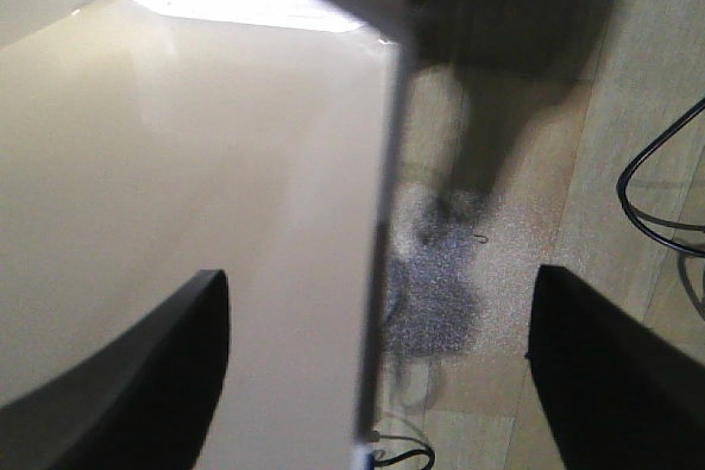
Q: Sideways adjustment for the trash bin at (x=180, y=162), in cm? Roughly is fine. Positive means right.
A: -11
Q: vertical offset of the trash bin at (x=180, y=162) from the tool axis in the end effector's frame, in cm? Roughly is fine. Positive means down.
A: 5
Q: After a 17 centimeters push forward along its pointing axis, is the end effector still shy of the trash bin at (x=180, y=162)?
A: Yes.
